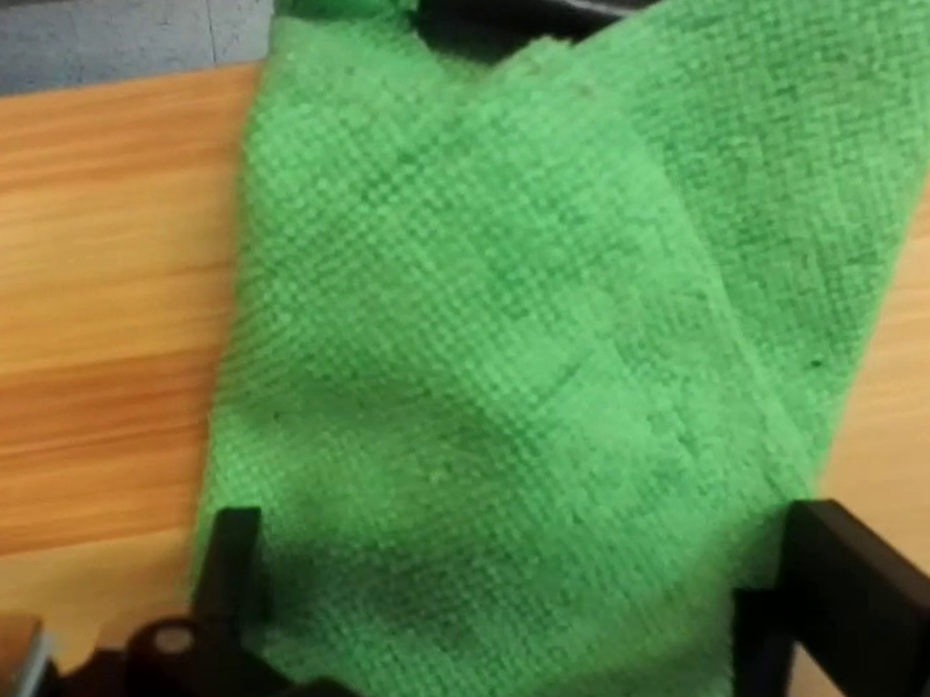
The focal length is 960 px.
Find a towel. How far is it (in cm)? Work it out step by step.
Location: (572, 233)
Edge pixels: (236, 296), (853, 372)
Size in the image = √((853 − 236)² + (372 − 296)²) = 622 px
True size ≈ 10.4 cm
Depth = focal length × true size ÷ size in the image = 960 × 10.4 ÷ 622 = 16.1 cm
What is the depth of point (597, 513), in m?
0.151
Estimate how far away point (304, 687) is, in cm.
9.8
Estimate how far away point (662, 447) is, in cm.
15.5
